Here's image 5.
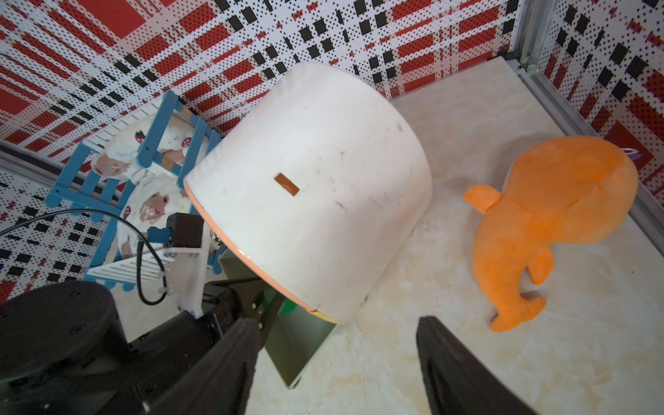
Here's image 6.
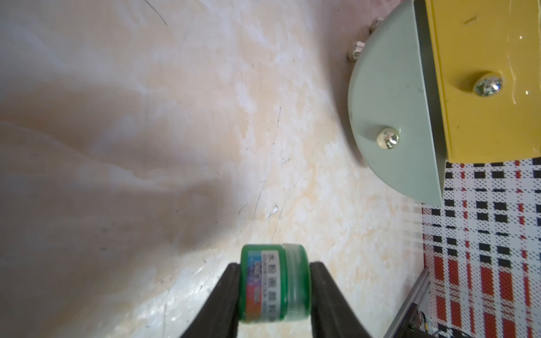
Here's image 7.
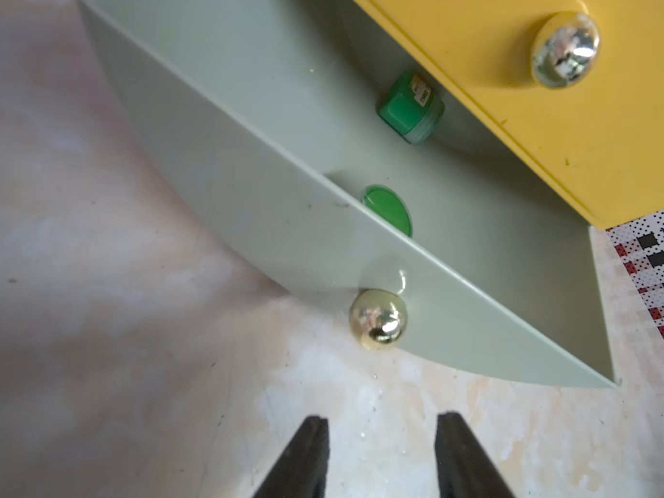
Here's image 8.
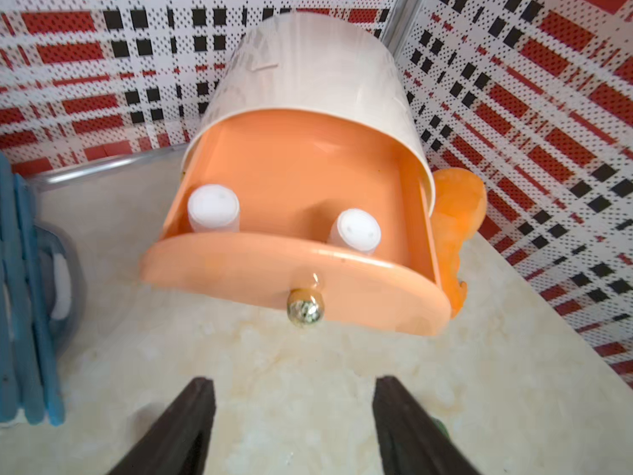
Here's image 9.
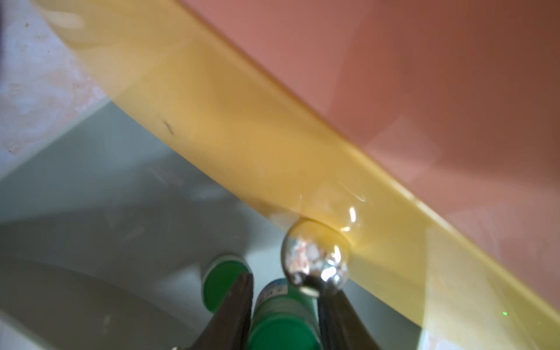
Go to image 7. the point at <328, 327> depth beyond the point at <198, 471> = 5 centimetres
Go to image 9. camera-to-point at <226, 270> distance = 12 centimetres
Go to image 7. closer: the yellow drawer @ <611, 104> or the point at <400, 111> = the yellow drawer @ <611, 104>
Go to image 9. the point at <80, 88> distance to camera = 18 centimetres
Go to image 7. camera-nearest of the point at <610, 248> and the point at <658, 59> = the point at <658, 59>
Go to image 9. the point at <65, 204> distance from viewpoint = 9 centimetres
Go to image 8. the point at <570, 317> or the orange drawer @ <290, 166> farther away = the point at <570, 317>
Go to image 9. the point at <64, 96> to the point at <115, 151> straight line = 13 centimetres
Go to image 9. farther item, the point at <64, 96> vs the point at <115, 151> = the point at <64, 96>
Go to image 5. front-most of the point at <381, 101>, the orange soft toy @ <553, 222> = the point at <381, 101>
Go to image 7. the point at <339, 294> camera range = 13 centimetres
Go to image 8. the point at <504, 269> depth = 53 centimetres
